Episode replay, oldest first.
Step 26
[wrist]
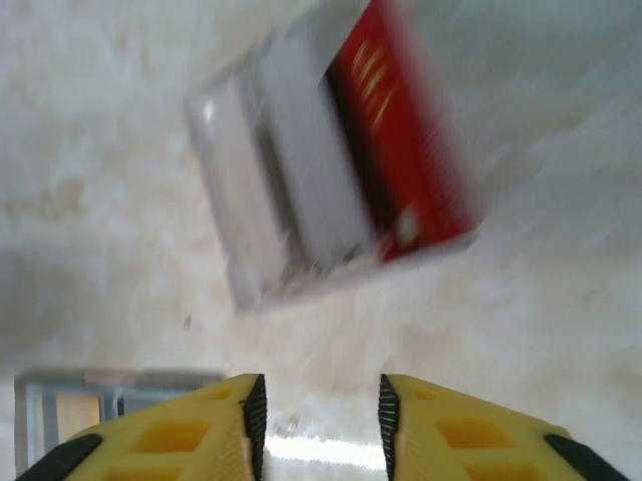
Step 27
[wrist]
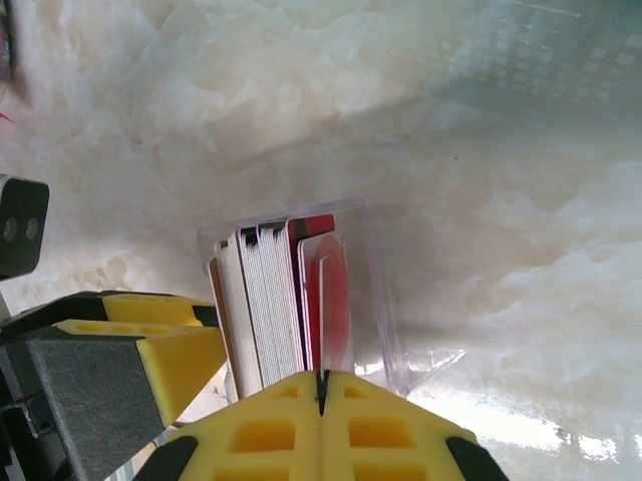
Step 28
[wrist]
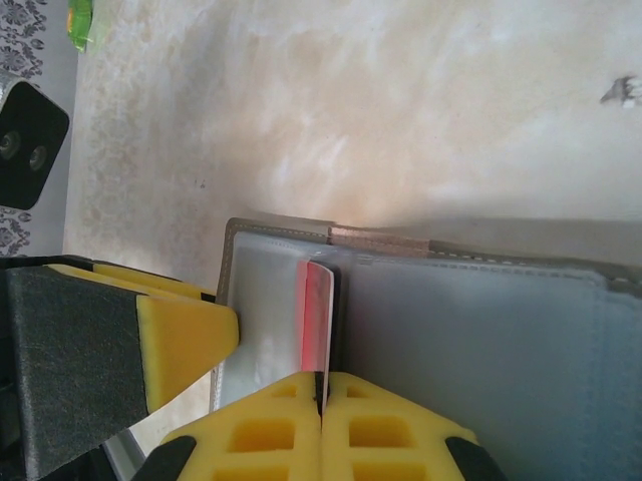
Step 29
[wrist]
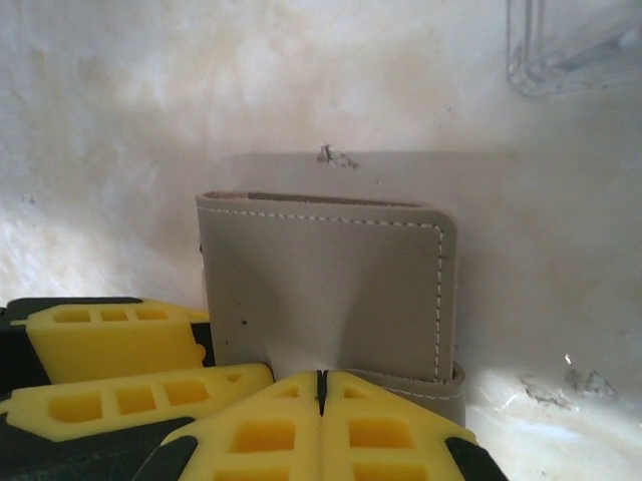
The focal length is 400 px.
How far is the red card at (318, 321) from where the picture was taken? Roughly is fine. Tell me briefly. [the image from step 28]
Roughly 12 cm.

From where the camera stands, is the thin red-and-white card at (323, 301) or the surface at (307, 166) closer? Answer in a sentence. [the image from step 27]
That would be the thin red-and-white card at (323, 301).

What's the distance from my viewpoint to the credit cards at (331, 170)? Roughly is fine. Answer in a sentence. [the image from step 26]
I'd estimate 13 cm.

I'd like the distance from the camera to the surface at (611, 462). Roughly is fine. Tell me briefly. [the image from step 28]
About 7 cm.

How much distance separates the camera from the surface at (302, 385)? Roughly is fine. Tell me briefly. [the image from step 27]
Looks like 8 cm.

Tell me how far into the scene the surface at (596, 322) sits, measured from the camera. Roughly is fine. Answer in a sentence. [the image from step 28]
That's 7 cm.

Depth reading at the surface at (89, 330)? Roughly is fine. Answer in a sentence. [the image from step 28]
I'd estimate 11 cm.

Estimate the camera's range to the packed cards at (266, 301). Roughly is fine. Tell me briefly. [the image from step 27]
Estimated at 14 cm.

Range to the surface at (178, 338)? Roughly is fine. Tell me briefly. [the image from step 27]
Close to 15 cm.

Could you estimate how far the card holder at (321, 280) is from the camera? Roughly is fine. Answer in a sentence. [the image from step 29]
It's roughly 10 cm from the lens.

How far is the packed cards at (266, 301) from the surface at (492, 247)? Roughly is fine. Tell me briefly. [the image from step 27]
roughly 10 cm

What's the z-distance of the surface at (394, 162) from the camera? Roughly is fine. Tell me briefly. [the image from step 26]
Maybe 13 cm.

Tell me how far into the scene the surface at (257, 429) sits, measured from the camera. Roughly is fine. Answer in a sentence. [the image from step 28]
The camera is 7 cm from the surface at (257, 429).

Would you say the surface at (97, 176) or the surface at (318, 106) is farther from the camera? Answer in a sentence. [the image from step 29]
The surface at (97, 176) is the more distant one.

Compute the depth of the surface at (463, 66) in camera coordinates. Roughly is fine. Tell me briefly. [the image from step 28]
About 10 cm from the camera.

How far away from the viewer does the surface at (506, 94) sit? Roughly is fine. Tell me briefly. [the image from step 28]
Somewhere near 9 cm.

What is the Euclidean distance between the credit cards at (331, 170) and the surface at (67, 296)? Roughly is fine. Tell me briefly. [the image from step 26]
Looks like 22 cm.

